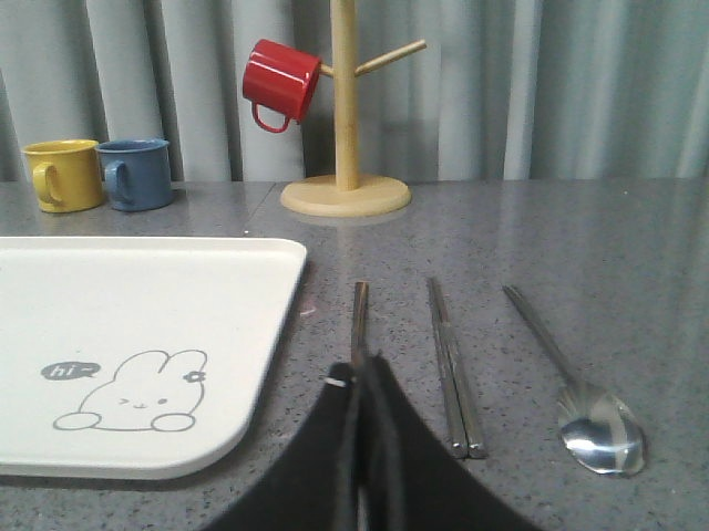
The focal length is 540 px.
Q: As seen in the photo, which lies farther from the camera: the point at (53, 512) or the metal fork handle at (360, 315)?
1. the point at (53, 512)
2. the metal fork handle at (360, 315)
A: 2
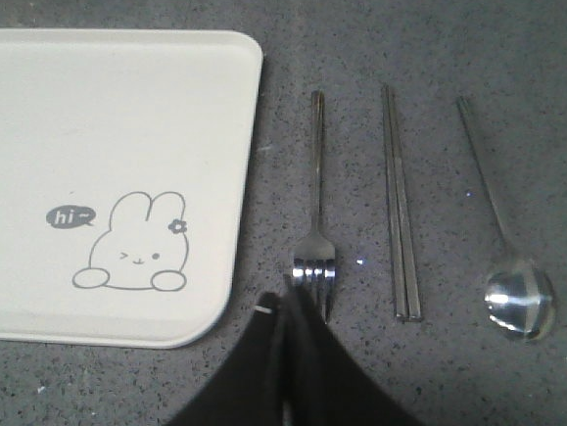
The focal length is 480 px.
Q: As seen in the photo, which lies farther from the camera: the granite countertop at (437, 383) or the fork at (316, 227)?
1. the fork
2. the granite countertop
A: 1
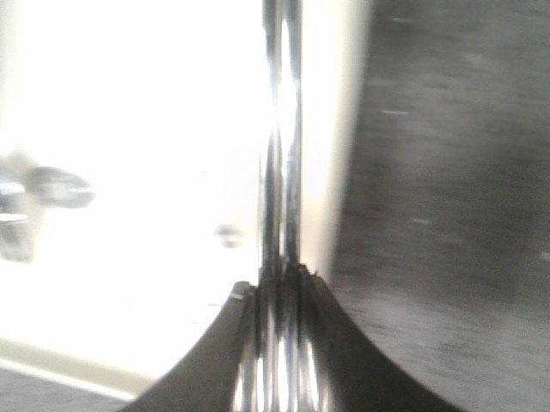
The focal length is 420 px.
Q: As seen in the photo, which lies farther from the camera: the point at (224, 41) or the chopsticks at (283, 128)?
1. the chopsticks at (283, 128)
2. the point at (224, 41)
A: 2
